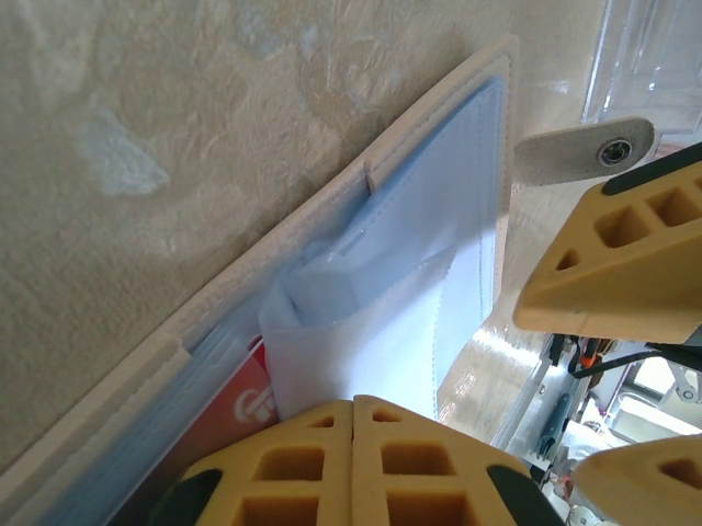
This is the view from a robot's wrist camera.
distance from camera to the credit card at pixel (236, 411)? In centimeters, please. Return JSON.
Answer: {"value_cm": 7.3}
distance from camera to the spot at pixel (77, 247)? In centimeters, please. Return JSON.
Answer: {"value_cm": 4.9}
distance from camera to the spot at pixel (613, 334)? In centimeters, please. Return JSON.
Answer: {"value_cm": 11.9}
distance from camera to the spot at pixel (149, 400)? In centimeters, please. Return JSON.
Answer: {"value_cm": 6.1}
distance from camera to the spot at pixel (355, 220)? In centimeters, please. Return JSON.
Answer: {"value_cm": 8.5}
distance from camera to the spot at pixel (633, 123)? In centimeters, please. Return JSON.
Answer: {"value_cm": 12.9}
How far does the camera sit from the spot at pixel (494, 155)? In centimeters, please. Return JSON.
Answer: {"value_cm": 12.0}
